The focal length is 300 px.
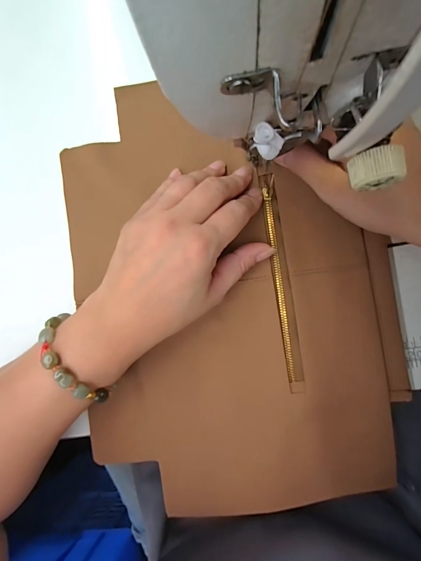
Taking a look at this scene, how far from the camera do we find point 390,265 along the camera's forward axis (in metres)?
0.236

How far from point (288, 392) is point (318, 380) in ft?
0.079

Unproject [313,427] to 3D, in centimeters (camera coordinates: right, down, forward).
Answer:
(7.9, 11.2, 23.2)

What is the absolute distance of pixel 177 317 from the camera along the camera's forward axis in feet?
0.694

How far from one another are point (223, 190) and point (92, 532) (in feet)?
2.352

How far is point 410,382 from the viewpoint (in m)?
0.230

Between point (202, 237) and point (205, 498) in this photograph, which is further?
point (205, 498)

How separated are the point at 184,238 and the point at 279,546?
0.226 meters

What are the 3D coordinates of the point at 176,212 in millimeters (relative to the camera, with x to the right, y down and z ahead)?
(-22, -44, 200)

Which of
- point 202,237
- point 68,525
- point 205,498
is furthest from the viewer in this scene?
point 68,525

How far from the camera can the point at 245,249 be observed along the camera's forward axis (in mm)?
231

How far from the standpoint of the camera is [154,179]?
0.258 meters

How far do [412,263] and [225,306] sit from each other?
14.8 centimetres

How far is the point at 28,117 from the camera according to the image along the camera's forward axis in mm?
388

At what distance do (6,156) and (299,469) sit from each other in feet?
1.493

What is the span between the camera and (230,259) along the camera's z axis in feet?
0.758

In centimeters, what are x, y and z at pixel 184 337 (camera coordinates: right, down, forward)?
(-2.1, 4.7, 25.0)

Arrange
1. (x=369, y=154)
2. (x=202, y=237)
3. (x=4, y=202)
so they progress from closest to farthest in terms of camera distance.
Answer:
(x=369, y=154) → (x=202, y=237) → (x=4, y=202)

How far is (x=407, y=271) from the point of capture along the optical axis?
0.766 ft

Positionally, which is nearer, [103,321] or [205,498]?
[103,321]

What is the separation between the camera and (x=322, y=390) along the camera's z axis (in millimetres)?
231

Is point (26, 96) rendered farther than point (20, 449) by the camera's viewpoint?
Yes

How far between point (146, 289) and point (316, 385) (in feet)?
0.483
